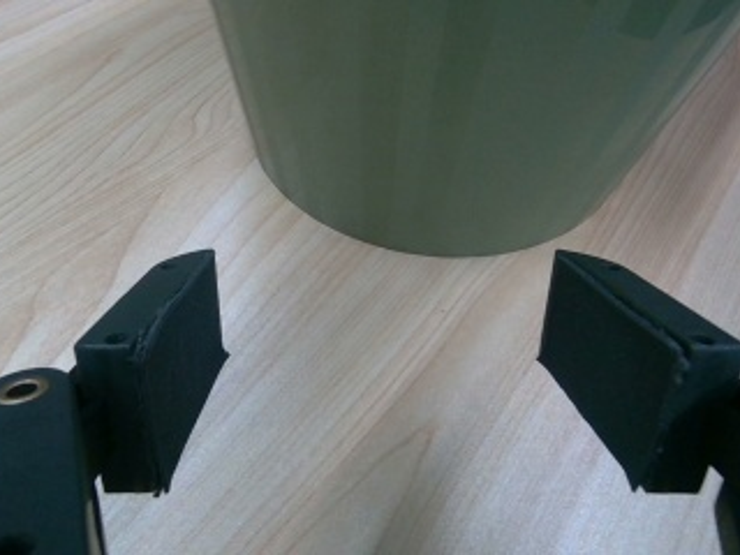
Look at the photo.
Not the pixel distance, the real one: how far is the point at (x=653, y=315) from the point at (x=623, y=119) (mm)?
79
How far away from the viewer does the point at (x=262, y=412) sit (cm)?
14.7
